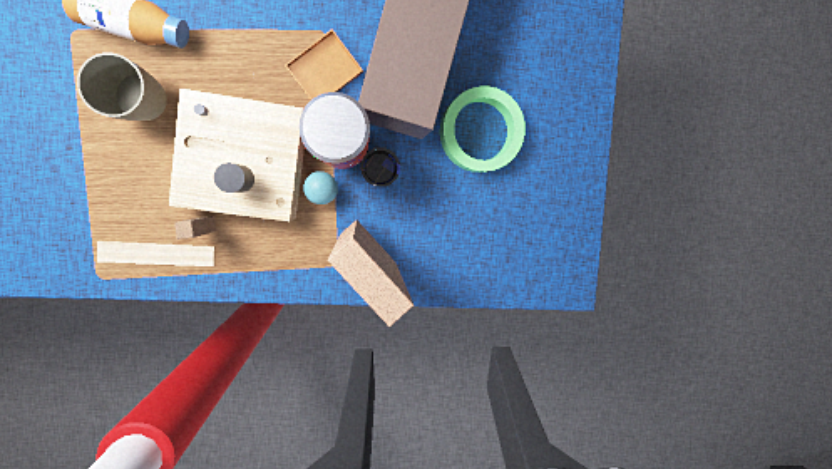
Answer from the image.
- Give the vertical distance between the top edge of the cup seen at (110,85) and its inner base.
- 52 mm
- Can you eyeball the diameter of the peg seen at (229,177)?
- 31 mm
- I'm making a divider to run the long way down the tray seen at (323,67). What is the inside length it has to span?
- 68 mm
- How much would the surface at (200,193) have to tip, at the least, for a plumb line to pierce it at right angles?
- 0 deg
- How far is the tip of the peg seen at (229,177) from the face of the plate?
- 37 mm
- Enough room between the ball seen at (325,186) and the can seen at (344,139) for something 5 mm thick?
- Yes
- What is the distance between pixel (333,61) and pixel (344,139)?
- 163 mm
